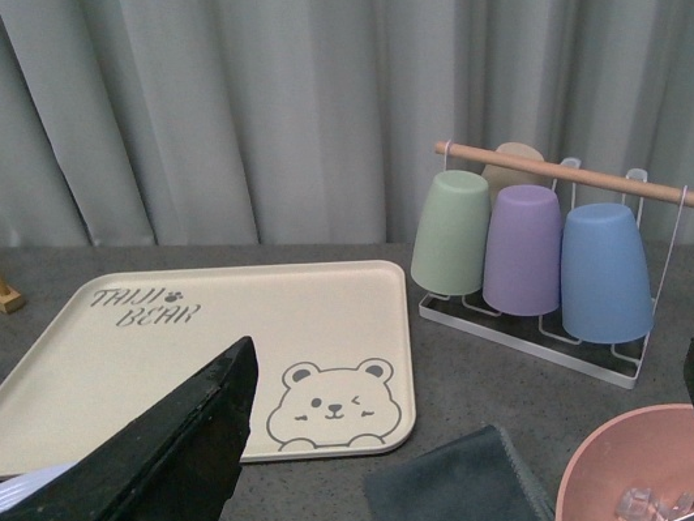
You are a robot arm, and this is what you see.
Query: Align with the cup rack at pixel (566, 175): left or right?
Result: Right.
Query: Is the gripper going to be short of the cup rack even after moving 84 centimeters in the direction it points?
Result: No.
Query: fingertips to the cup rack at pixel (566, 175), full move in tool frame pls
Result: 13.0 centimeters right / 12.7 centimeters down / 37.3 centimeters forward.
